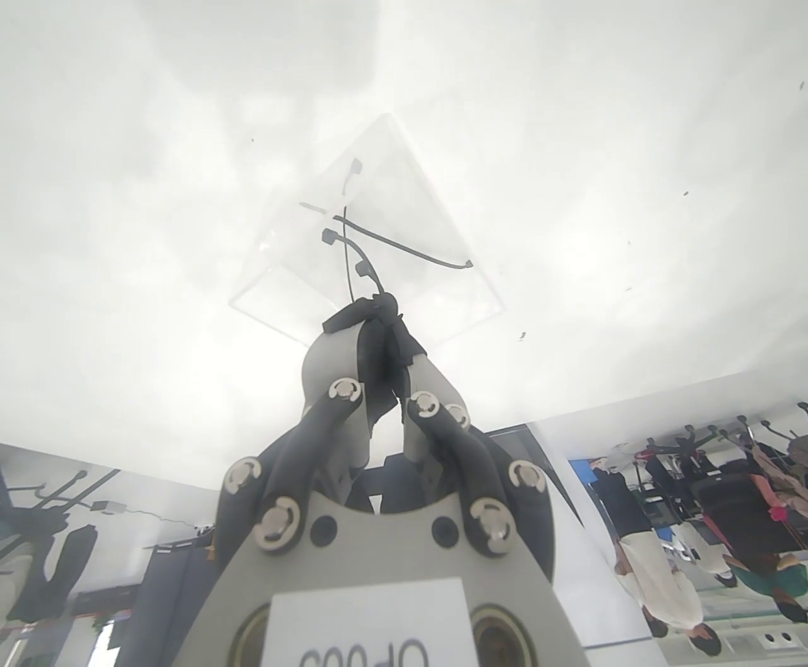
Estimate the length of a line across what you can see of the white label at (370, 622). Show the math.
Real size ≈ 3.5 cm
Endpoints: (268, 622), (469, 622)
Size in pixels = 469 - 268 = 201 px
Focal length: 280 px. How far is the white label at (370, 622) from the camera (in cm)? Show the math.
Distance = focal length * real size / size in pixels = 280 * 3.5 / 201 = 4.9 cm
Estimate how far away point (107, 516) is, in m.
2.586
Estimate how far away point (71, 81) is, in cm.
9.6
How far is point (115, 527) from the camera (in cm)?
285.4
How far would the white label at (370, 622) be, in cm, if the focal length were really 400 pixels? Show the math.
Distance = focal length * real size / size in pixels = 400 * 3.5 / 201 = 7.0 cm
